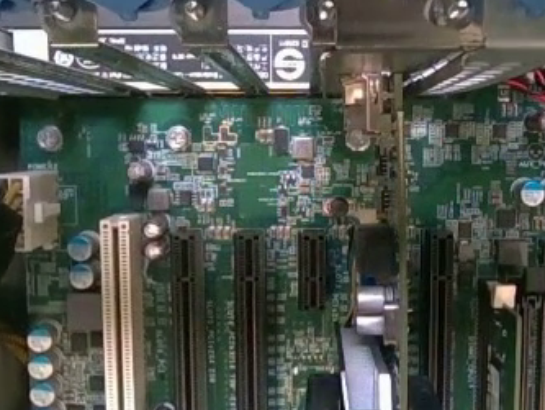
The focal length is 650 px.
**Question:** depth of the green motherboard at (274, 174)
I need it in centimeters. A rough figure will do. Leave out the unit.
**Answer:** 21

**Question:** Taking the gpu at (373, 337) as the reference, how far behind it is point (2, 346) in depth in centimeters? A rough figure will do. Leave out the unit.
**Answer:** 6

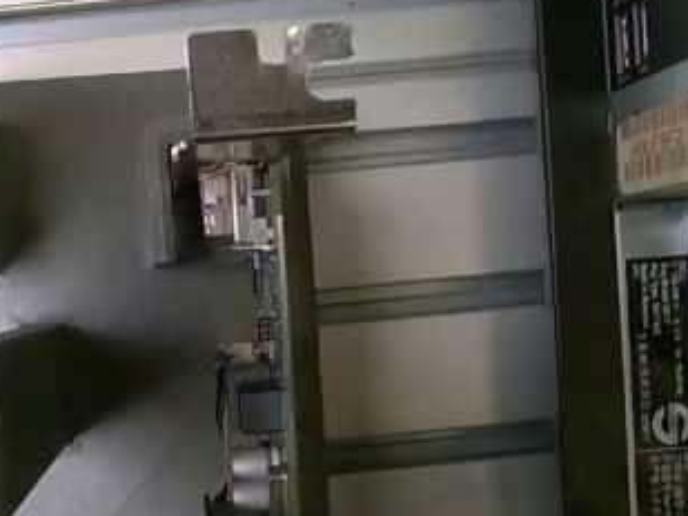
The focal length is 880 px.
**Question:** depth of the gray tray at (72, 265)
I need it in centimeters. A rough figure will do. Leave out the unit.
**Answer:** 21

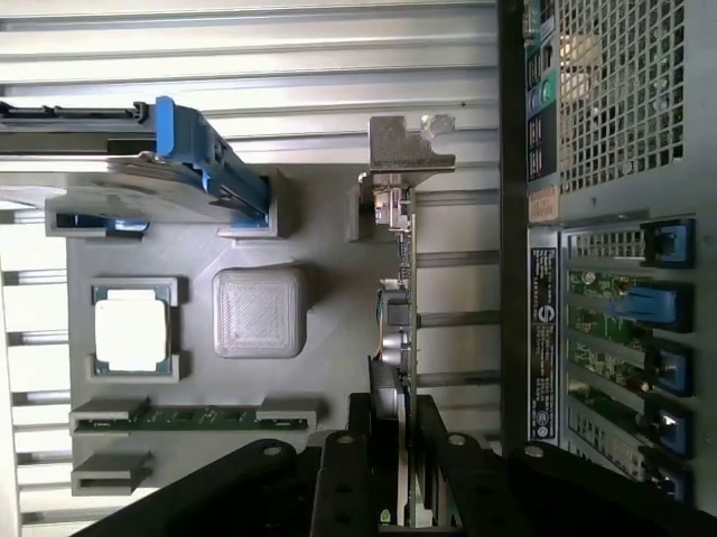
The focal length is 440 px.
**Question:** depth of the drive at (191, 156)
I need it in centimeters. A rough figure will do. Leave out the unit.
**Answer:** 13

